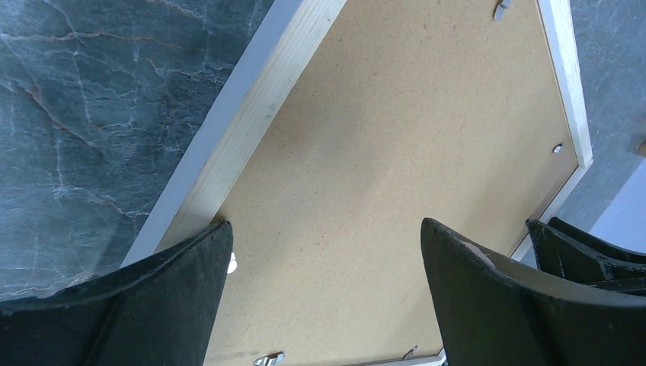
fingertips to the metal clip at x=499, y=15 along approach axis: 11.9cm
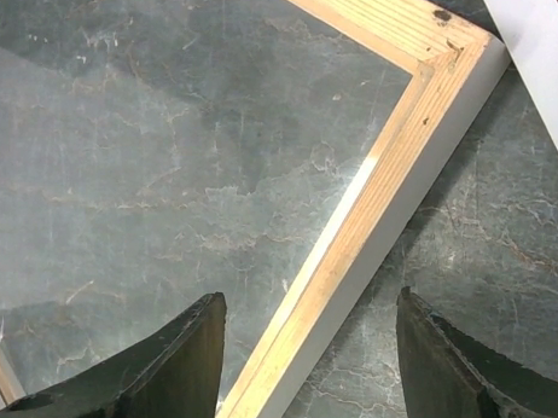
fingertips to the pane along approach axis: 12.7cm
